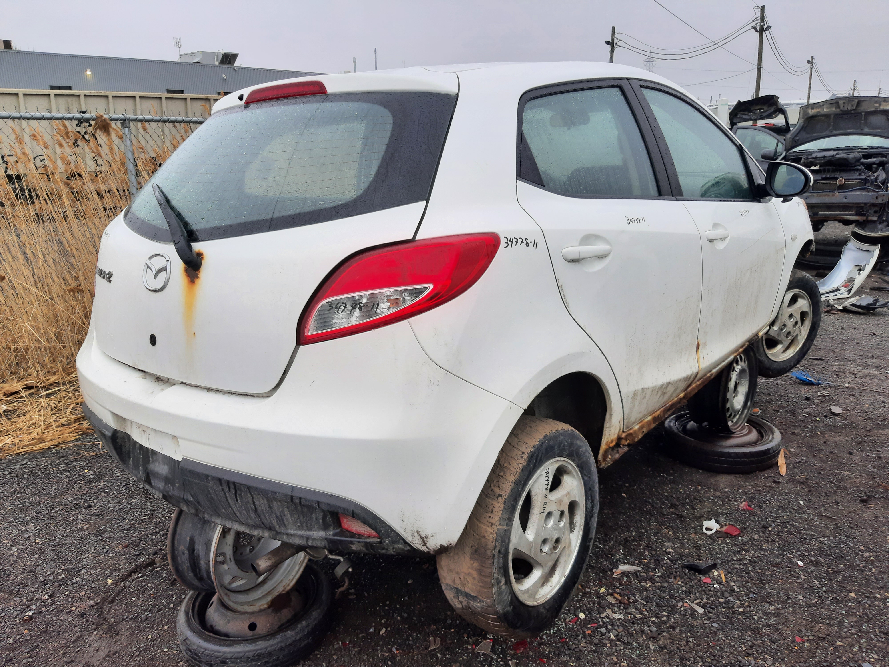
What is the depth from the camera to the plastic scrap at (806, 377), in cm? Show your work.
Edge pixels: (790, 371), (823, 384)
Actual size across the line of sight ≈ 21.9 cm
Apparent size = √((823 − 790)² + (384 − 371)²) = 35 px
Focal length ≈ 670 px
Depth = focal length × actual size / apparent size = 670 × 21.9 / 35 = 419.2 cm
